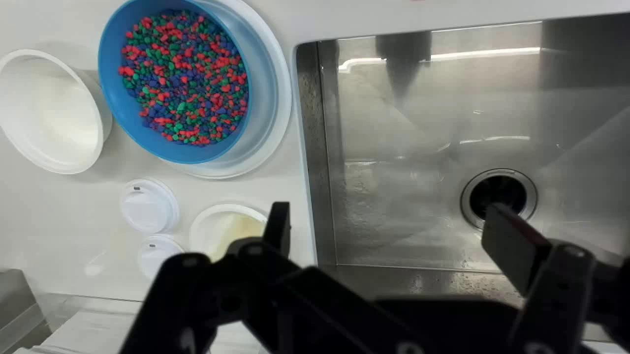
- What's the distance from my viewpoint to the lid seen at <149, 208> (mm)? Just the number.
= 517
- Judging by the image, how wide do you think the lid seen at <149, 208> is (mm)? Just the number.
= 87
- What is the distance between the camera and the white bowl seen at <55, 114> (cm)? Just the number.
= 49.4
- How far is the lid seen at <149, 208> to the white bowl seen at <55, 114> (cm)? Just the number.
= 17.7
